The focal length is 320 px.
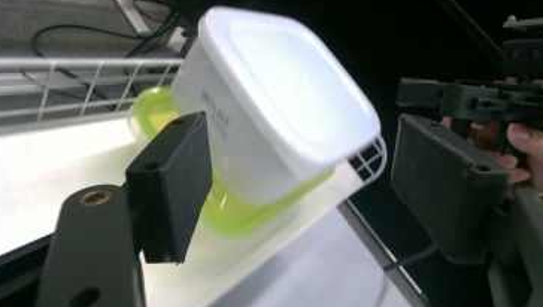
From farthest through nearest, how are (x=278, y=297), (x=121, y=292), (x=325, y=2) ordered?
(x=325, y=2)
(x=278, y=297)
(x=121, y=292)

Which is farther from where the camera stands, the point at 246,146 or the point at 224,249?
the point at 224,249

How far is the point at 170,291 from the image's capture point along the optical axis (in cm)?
19.3

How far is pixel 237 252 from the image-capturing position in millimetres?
234

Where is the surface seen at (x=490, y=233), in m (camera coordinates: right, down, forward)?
(0.053, 0.019, 0.076)

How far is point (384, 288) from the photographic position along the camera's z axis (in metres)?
0.610

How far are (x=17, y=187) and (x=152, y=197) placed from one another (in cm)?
15.0

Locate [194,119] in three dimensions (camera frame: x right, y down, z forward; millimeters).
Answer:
(-24, -11, 102)

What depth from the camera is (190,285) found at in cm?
20.2

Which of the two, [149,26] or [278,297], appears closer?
[278,297]

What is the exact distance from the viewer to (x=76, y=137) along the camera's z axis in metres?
0.215

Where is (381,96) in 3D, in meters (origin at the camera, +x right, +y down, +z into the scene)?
(0.436, -0.229, 1.263)

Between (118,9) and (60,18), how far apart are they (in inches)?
13.37

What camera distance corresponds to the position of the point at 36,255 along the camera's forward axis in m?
0.065

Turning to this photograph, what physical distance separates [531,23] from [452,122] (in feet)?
0.363

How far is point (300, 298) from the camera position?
0.489m

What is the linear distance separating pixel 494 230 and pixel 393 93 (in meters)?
1.270

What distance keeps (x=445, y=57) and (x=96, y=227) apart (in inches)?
50.92

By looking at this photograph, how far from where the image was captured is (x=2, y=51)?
3.955ft

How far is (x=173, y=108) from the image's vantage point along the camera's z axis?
0.217m

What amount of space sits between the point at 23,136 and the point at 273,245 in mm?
182

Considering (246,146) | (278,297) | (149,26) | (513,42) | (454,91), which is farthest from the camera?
(149,26)

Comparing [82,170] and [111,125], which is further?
[111,125]
